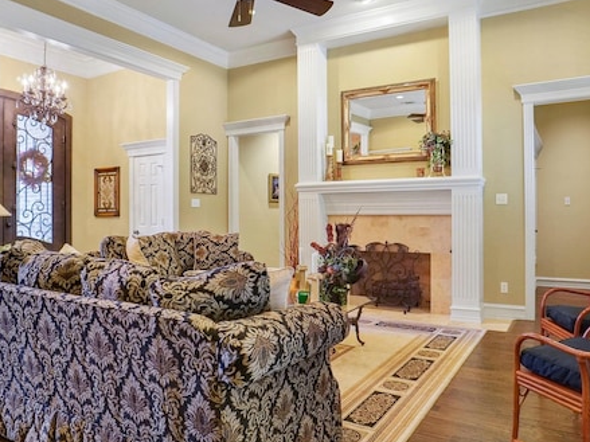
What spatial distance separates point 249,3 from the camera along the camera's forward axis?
3.48 meters

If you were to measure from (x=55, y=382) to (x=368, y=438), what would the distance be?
1.52 meters

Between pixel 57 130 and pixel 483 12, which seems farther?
pixel 57 130

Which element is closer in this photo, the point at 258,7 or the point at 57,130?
the point at 258,7

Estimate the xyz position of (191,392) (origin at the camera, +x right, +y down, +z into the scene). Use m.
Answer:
(-0.37, 0.61, 1.64)

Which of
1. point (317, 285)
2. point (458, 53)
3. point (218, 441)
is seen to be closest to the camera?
point (218, 441)

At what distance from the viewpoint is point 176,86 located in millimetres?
6072

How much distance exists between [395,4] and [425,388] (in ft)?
13.7

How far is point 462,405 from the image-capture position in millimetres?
2779

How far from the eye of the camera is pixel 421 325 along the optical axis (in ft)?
15.6

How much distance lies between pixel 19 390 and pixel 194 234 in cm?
233

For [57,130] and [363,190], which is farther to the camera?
[57,130]

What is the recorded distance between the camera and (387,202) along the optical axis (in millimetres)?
5548

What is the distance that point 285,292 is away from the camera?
2.07 meters

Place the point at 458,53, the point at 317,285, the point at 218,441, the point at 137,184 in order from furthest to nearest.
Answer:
the point at 137,184
the point at 458,53
the point at 317,285
the point at 218,441

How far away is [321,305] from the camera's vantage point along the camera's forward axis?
210 cm

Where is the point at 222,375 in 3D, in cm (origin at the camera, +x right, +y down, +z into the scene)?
(-24, 51, 154)

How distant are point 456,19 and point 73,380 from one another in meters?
4.91

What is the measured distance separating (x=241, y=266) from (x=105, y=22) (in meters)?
4.44

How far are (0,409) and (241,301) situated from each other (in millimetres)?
1508

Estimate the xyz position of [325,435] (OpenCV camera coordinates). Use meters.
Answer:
(0.14, 1.01, 2.18)

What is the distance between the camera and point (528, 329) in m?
4.58

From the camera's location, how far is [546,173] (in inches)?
282
